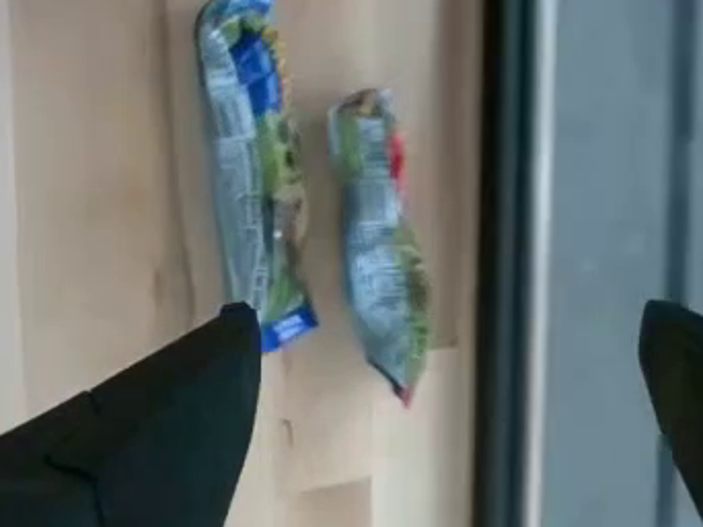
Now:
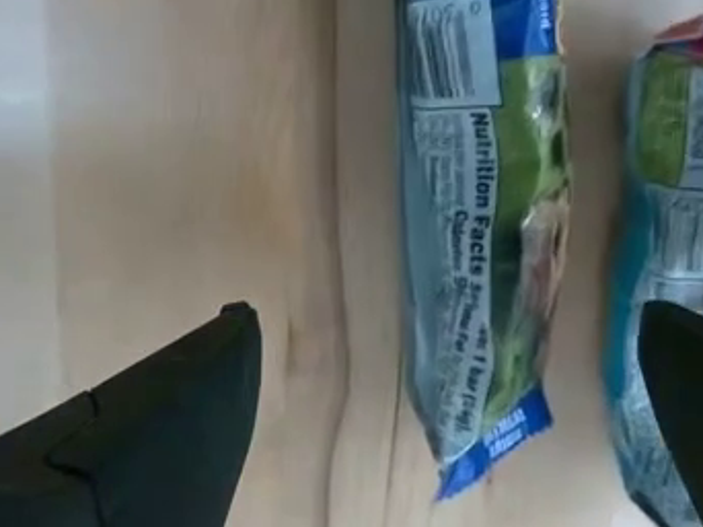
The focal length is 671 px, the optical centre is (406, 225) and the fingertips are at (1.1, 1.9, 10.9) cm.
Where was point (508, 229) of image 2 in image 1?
[267, 200]
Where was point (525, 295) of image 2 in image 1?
[281, 234]
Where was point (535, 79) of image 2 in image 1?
[273, 125]
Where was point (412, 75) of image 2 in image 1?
[211, 125]
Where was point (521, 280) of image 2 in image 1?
[278, 227]
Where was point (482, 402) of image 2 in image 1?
[265, 294]
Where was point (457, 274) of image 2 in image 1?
[246, 228]
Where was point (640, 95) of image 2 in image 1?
[335, 131]
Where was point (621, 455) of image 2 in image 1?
[361, 337]
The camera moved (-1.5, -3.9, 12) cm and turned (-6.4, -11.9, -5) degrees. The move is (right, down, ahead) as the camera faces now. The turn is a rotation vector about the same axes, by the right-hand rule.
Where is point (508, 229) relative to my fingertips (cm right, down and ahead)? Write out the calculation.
Match in image 1: (267, 200)
Lens distortion: small
Corrected for the turn = (267, 200) rotated by (6.4, 11.9, 5) degrees = (413, 120)
Disparity in y = 120 - 229 = -109 px
Pixels from centre = 120 - 225 = -105 px
Depth = (focal length · move down - pixels from centre · move ahead) / disparity = (671 · (-3.9) - (-105) · 12) / (-109) = (-2616.9 - (-1260)) / (-109) = -1356.9 / (-109) = 12.4 cm
Right of the camera = (x - centre x) · depth / focal length = (508 - 406) · 12.4 / 671 = 1.9 cm
Down from the camera = (y - centre y) · depth / focal length = (229 - 225) · 12.4 / 671 = 0.1 cm
From the fingertips = (right, down, depth) - fingertips = (1.9, 0.1, 12.4) - (1.1, 1.9, 10.9) = (0.8, -1.8, 1.5) cm
Between the fingers? no
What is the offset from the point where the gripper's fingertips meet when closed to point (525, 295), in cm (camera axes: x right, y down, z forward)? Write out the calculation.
Match in image 1: (281, 234)
Lens distortion: small
Corrected for the turn = (281, 234) rotated by (6.4, 11.9, 5) degrees = (424, 154)
Disparity in y = 154 - 295 = -141 px
Pixels from centre = 154 - 225 = -71 px
Depth = (focal length · move down - pixels from centre · move ahead) / disparity = (671 · (-3.9) - (-71) · 12) / (-141) = (-2616.9 - (-852)) / (-141) = -1764.9 / (-141) = 12.5 cm
Right of the camera = (x - centre x) · depth / focal length = (525 - 406) · 12.5 / 671 = 2.2 cm
Down from the camera = (y - centre y) · depth / focal length = (295 - 225) · 12.5 / 671 = 1.3 cm
From the fingertips = (right, down, depth) - fingertips = (2.2, 1.3, 12.5) - (1.1, 1.9, 10.9) = (1.1, -0.6, 1.6) cm
Between the fingers? no
